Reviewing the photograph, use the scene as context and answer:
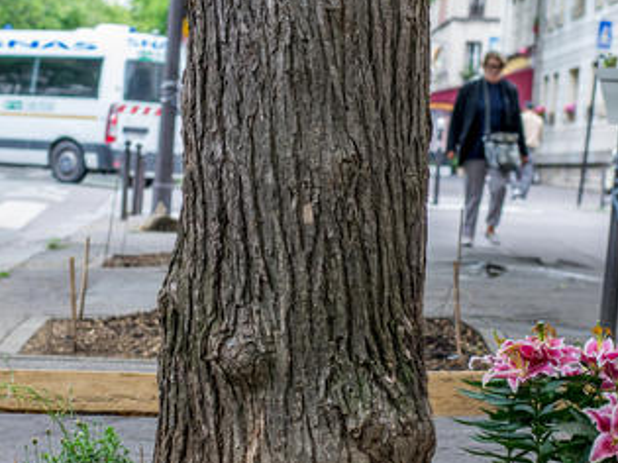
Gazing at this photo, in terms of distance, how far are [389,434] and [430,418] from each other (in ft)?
0.81

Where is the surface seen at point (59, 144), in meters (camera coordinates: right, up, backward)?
(-4.56, 1.59, -30.76)

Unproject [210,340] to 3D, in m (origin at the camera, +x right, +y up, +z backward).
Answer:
(-0.23, -0.26, -3.95)

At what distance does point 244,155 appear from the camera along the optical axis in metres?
3.94

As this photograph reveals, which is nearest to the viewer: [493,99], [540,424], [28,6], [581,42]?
[540,424]

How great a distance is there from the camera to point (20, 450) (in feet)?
20.4

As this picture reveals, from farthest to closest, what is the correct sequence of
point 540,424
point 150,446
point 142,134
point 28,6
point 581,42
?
point 28,6 > point 581,42 > point 142,134 > point 150,446 > point 540,424

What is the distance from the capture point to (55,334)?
915 cm

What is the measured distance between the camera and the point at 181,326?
4037 millimetres

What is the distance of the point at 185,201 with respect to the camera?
4.06 m

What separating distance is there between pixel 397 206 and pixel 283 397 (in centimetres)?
53

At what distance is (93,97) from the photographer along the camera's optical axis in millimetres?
30675

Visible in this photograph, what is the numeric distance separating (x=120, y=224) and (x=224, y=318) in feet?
49.6

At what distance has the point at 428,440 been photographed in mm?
4036

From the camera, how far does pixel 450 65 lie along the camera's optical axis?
7232 cm

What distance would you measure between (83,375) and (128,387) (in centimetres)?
14

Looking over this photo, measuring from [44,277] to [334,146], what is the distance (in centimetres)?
881

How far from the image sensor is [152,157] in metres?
32.0

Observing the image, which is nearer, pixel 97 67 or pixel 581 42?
pixel 97 67

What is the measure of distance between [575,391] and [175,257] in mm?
1031

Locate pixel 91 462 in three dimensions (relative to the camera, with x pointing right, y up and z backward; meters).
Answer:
(-0.57, -0.60, -4.33)

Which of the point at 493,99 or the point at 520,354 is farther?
the point at 493,99

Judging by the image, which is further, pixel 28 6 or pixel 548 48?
pixel 28 6
